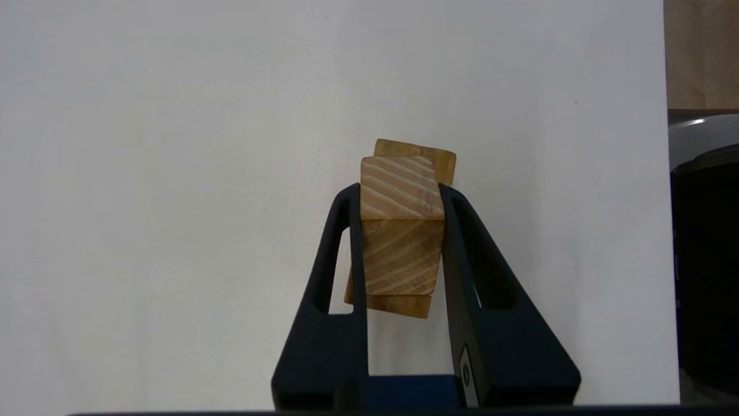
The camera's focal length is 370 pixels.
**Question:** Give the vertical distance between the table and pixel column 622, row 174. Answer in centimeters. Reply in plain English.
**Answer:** Its height is 0.0 centimetres.

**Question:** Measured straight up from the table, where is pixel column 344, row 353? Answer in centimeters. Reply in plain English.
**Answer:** Its height is 9.6 centimetres.

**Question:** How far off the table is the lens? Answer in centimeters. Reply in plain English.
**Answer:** It's 17.3 centimetres up.

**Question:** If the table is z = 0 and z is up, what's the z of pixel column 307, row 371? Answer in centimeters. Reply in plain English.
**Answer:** It's 9.9 centimetres up.

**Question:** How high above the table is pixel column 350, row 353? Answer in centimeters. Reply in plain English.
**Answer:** Its height is 9.6 centimetres.

